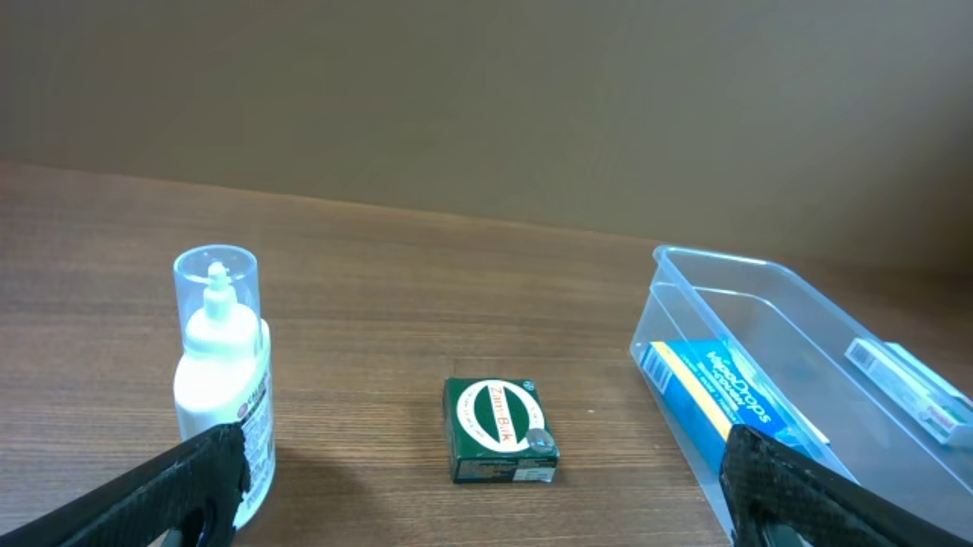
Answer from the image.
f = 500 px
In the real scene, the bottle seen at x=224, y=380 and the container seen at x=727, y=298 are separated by 388 mm, point to point.
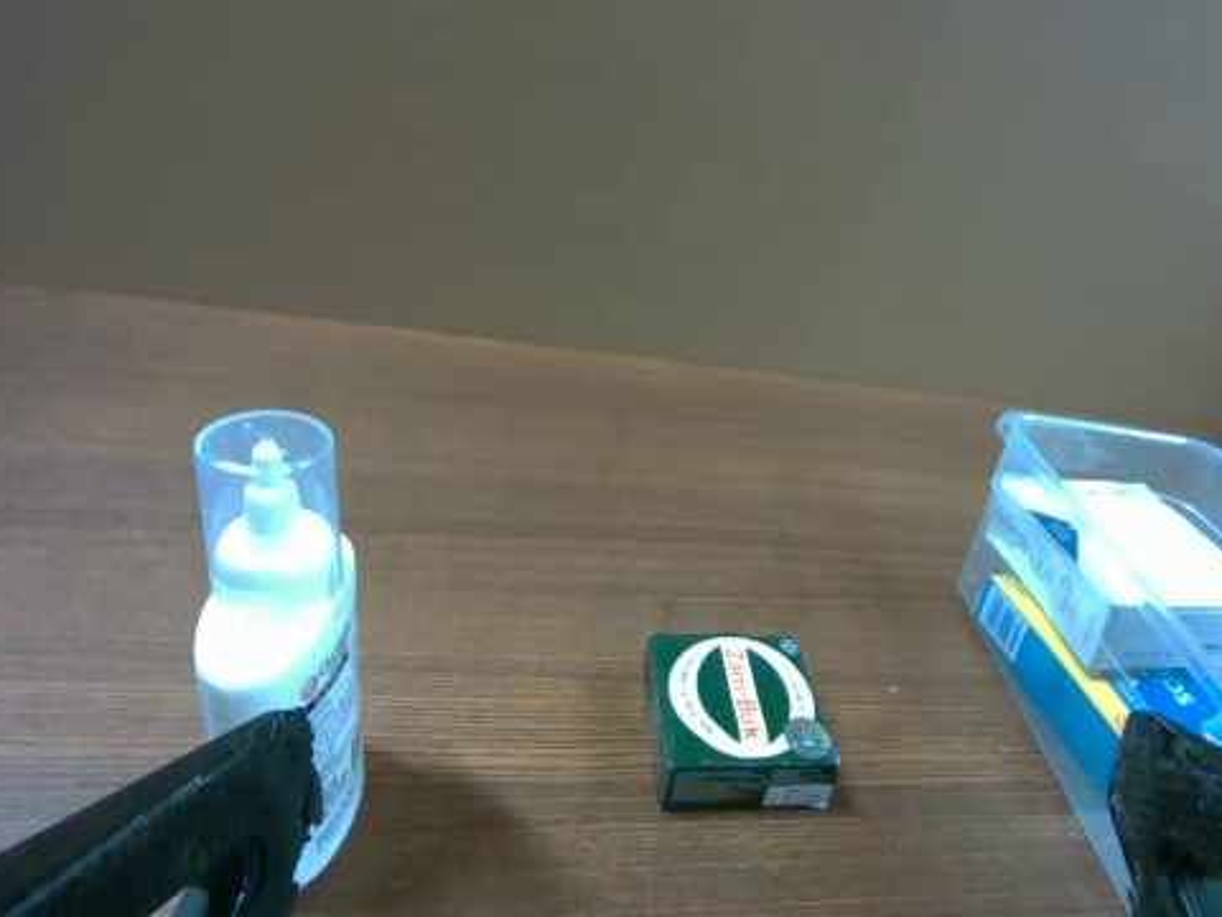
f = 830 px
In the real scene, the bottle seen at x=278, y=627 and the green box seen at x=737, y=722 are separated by 159 mm, point to point.
